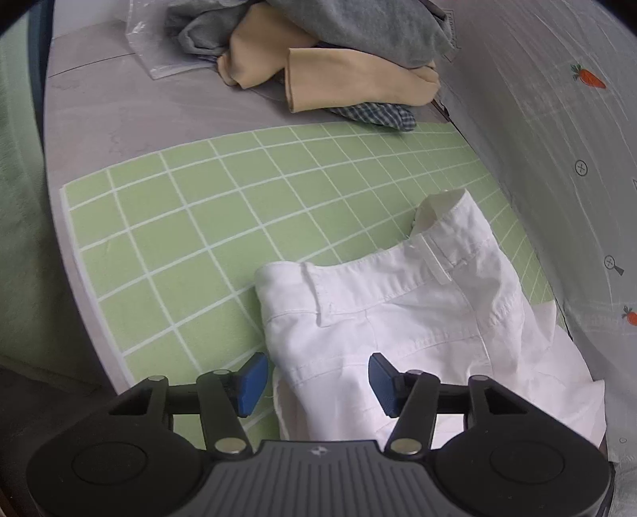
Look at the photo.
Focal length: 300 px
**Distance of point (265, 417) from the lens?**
17.0 cm.

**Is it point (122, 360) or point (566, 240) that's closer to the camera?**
Point (122, 360).

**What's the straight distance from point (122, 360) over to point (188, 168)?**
15.5 cm.

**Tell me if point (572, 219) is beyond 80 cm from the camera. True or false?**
False.

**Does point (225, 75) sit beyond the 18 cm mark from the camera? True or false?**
True.

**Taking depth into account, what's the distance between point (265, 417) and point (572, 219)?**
63.0 cm.

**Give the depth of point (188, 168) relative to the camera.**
20.9 cm.

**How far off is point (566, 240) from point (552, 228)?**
4.1 cm.

